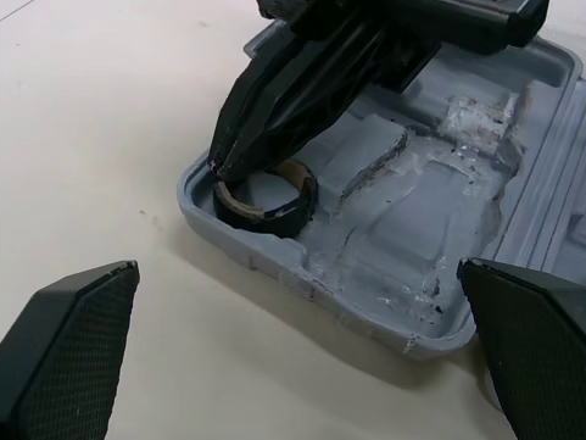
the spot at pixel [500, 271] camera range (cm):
9.0
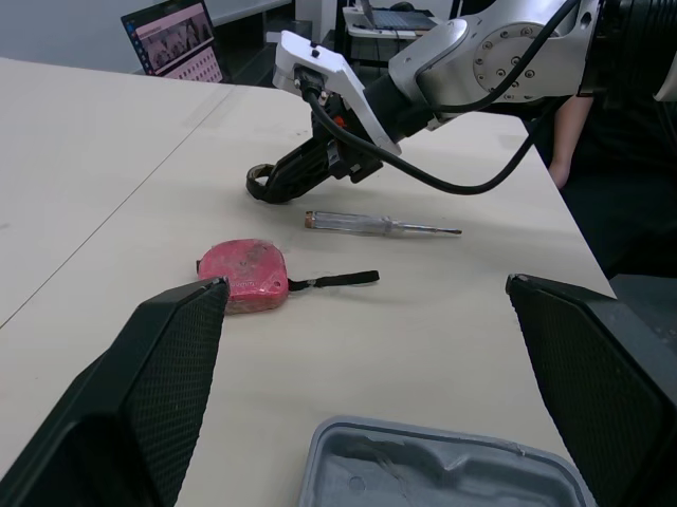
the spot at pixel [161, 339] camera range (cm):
6.7
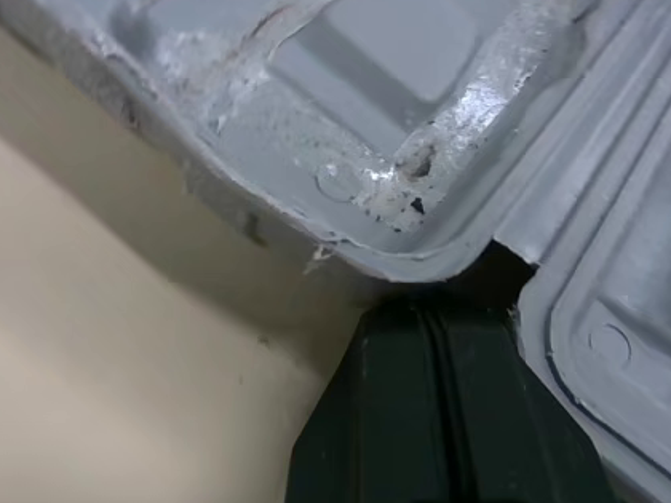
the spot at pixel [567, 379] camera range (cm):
7.8
